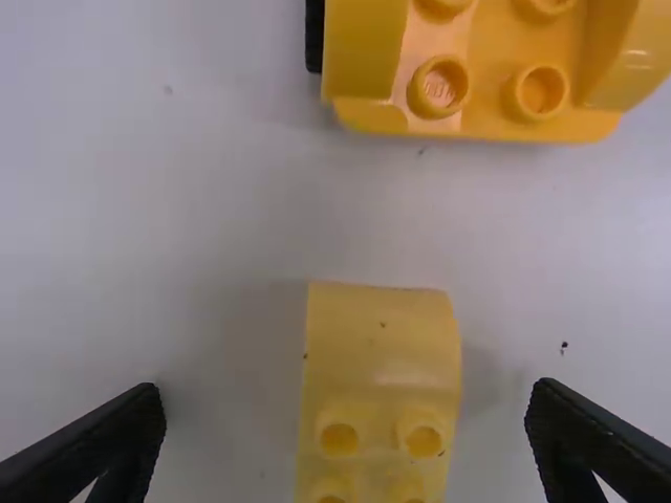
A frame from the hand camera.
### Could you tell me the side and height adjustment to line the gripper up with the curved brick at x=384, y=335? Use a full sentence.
You point straight at the curved brick at x=384, y=335 after moving 0.7 cm to the right and 2.3 cm up.

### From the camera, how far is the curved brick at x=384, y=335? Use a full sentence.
The distance between the lens and the curved brick at x=384, y=335 is 8.1 cm.

